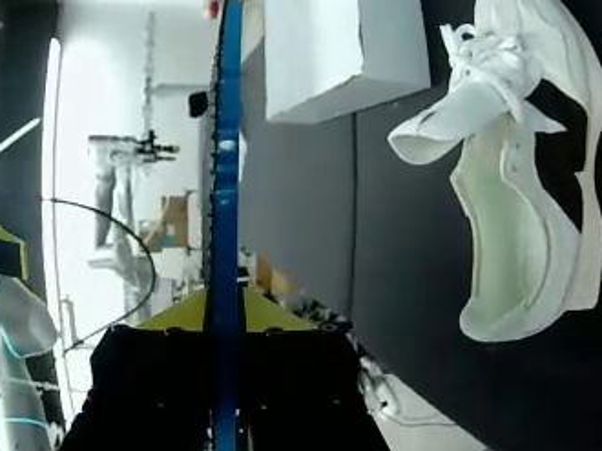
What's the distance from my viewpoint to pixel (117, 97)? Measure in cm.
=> It's roughly 415.0cm from the lens.
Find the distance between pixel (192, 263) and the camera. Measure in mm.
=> About 4539mm from the camera.
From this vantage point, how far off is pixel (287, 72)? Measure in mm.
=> Pixel (287, 72) sits about 722mm away.
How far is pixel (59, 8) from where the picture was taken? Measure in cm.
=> Somewhere near 368.5cm.
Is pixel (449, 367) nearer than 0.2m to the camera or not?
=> No.
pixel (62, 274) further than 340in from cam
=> No.
